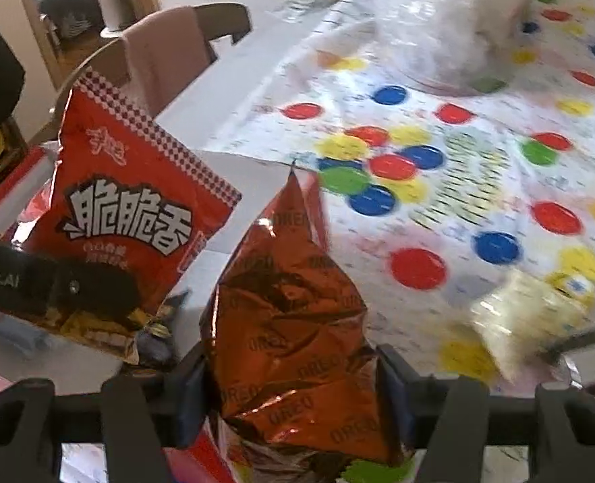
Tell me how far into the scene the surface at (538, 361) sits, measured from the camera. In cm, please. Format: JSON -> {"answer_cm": 33.4}
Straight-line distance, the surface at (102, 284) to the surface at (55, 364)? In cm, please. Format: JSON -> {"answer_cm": 24.6}
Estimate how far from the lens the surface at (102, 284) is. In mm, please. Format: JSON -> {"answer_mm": 192}
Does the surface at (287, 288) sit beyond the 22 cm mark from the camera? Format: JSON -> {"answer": false}
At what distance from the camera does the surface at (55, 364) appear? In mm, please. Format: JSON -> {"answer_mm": 384}
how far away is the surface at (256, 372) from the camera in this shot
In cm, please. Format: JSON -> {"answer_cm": 11.6}
